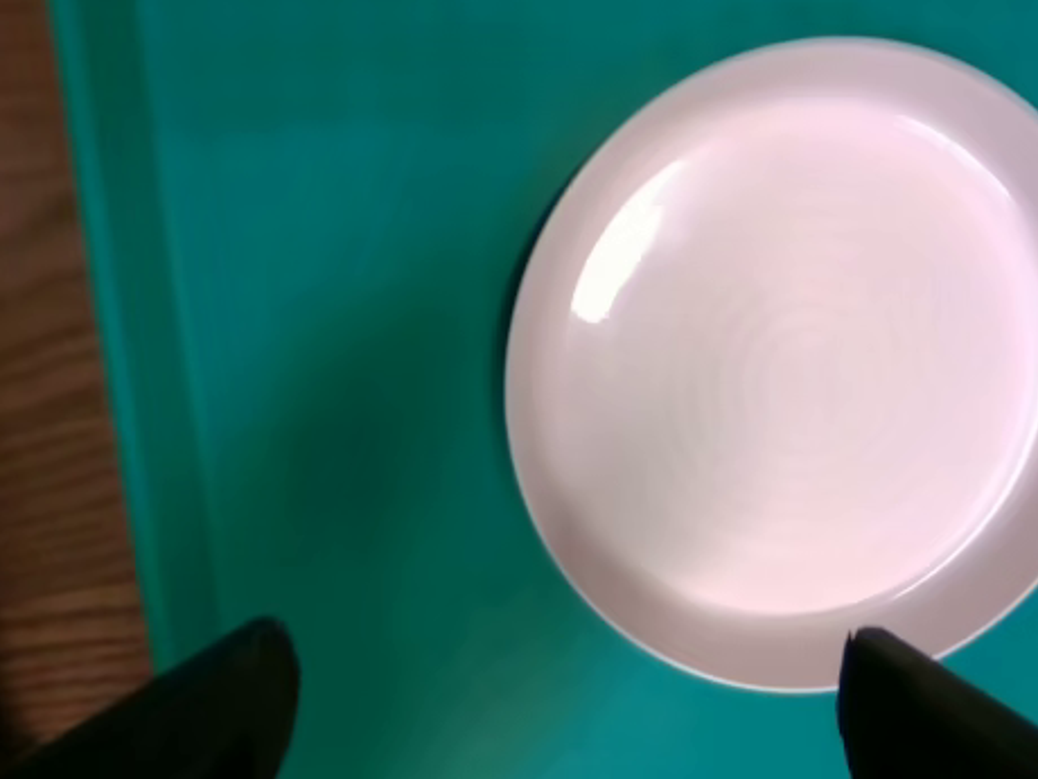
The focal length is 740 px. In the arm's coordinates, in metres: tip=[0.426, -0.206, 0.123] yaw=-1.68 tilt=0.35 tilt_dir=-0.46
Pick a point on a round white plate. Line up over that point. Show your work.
Round white plate: pixel (822, 339)
Where the gripper would land: (518, 468)
Offset right in the image: about 0.094 m
Offset up in the image: about 0.034 m
Image right, in the arm's axes = (cos(yaw), sin(yaw)) = (cos(-1.68), sin(-1.68)) = (-0.109, -0.994)
Image up, in the arm's axes = (-sin(yaw), cos(yaw)) = (0.994, -0.109)
Move = offset right * image right + offset up * image up = 0.094 * (-0.109, -0.994) + 0.034 * (0.994, -0.109) = (0.024, -0.097) m
Target = tip + move = (0.426, -0.206) + (0.024, -0.097) = (0.450, -0.303) m
Distance to move = sqrt(0.024^2 + (-0.097)^2) = 0.100 m
Lined up already (within 0.02 m)? 0.100 >= 0.02, so no
